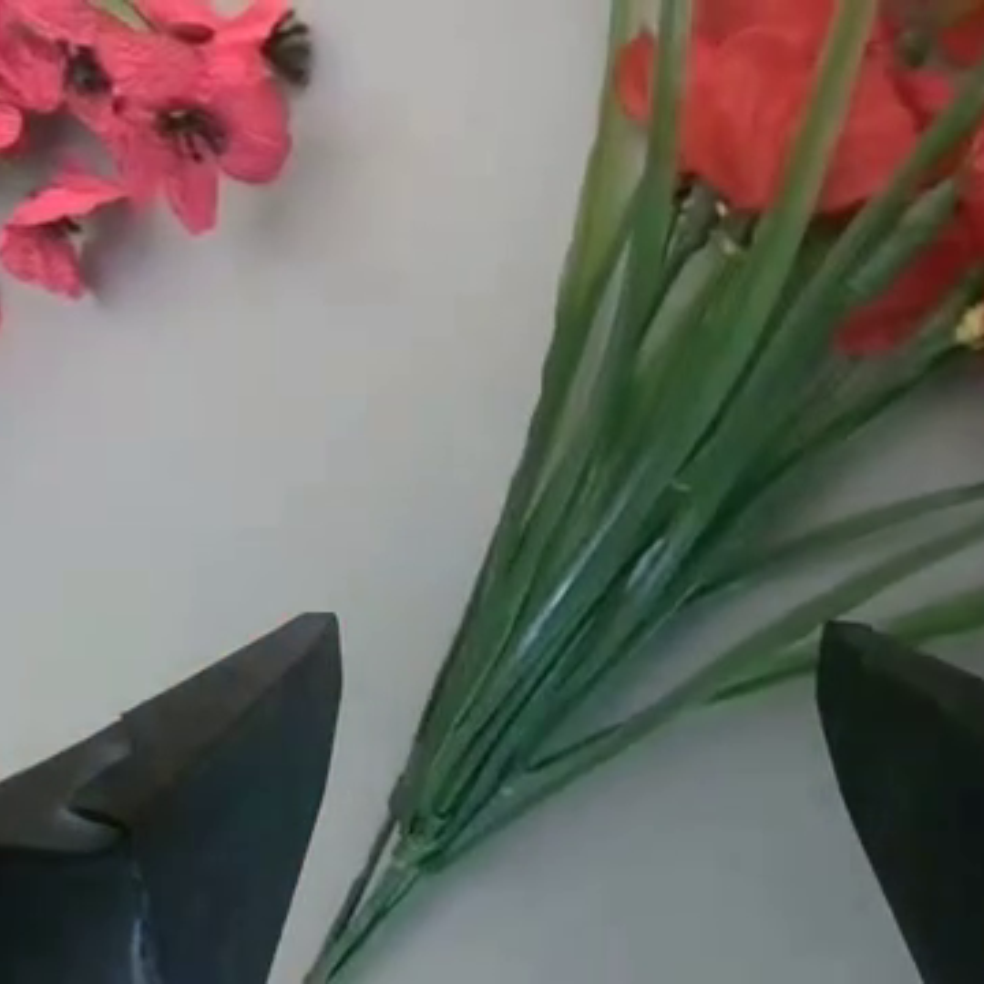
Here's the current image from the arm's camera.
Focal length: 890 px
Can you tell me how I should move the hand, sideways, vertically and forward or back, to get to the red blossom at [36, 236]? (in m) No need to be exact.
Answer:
0.10 meters left, 0.04 meters up and 0.07 meters forward
